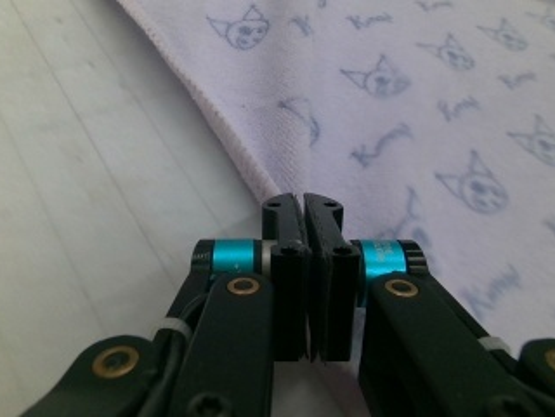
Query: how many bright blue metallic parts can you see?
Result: two
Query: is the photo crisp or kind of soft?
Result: it's a bit soft and grainy, with fairly dim, even light.
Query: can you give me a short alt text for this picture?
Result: a black robot gripper at the edge of a pale cloth printed with cartoon faces.
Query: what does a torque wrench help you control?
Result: how tightly a bolt is turned
Query: Is it the cloth near (451, 113) or the spot at pixel (99, 266) that's farther from the camera?
Result: the cloth near (451, 113)
Query: What's the spatial distance between the spot at pixel (526, 167) and the spot at pixel (489, 249)? Say it as you would aloud.
Result: six centimetres
